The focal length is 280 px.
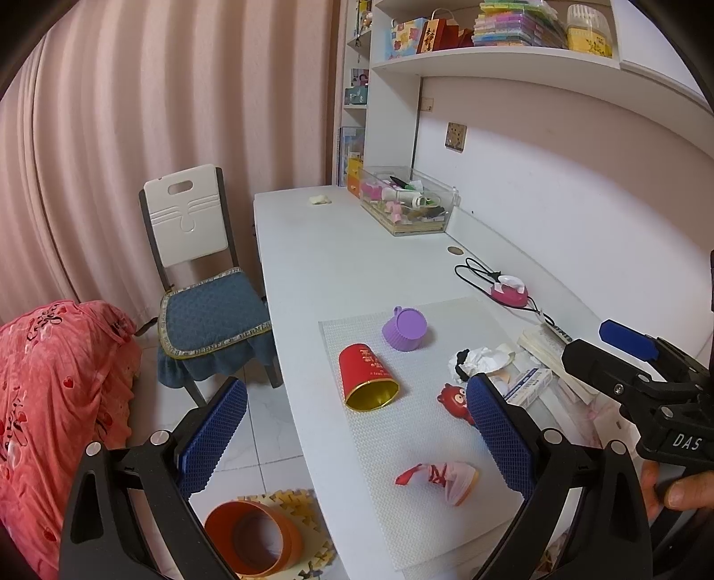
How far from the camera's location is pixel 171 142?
836 millimetres

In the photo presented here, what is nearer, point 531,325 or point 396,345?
point 396,345

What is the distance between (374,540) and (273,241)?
71.5 centimetres

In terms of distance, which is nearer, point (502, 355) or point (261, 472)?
point (502, 355)

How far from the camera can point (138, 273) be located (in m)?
1.13

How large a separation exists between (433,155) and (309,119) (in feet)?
1.95

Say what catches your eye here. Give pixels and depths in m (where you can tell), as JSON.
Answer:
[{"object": "purple cup", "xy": [404, 330], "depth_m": 0.417}, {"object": "blue cushion", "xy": [210, 312], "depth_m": 0.916}, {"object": "black cord", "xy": [467, 279]}, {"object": "pink bedspread", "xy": [54, 402]}, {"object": "white mat", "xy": [429, 527], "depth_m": 0.236}, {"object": "red figurine", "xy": [454, 402], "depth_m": 0.340}]

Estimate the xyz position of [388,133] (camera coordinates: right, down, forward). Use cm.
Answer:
(11.9, -62.0, 83.5)

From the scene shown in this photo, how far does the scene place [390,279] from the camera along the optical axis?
0.61 meters

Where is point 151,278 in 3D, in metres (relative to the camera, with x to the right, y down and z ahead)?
(-1.101, -0.155, 1.186)

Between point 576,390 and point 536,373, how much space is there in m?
0.10

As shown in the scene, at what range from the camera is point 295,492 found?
0.79 metres

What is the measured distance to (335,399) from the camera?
0.37 metres

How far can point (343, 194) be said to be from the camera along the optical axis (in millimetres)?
1071

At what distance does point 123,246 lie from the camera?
1006 mm

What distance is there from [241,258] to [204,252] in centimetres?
29.9

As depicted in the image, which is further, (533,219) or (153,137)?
(153,137)

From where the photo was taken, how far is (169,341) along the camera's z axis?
31.10 inches
